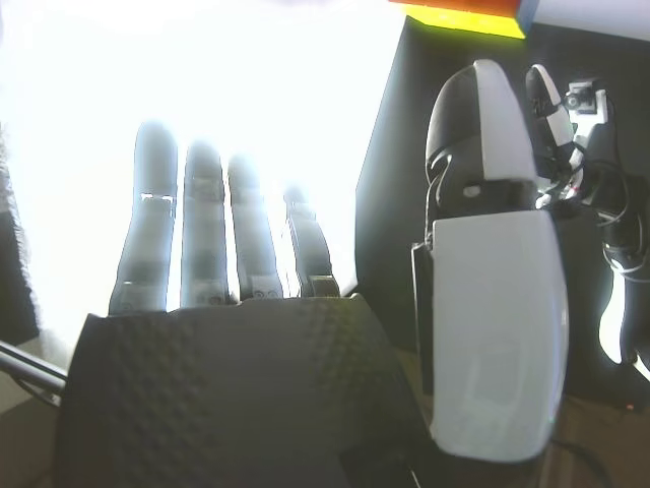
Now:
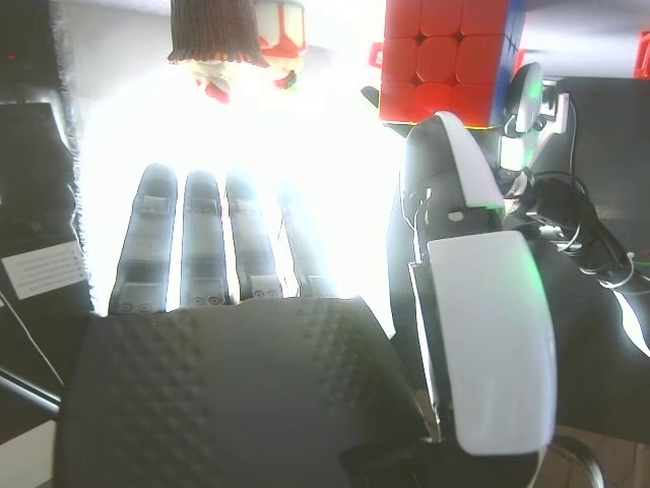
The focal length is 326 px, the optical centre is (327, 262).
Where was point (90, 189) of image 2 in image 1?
[7, 60]
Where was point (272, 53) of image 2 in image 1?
out of view
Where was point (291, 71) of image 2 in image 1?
out of view
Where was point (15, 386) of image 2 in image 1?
out of view
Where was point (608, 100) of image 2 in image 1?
[599, 59]
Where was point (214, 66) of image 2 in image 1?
out of view
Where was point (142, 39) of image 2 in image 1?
out of view
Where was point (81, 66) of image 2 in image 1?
out of view
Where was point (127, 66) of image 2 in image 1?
out of view
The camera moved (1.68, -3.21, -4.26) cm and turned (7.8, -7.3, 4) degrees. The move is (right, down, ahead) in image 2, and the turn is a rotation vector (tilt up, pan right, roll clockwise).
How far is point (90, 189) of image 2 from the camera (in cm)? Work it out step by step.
Same point in image 1: (7, 60)
Lens distortion: too large to triangulate
Depth ~ 33.2 cm
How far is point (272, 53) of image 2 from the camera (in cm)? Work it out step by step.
Same point in image 1: out of view, so can't triangulate
Depth ~ 28.7 cm
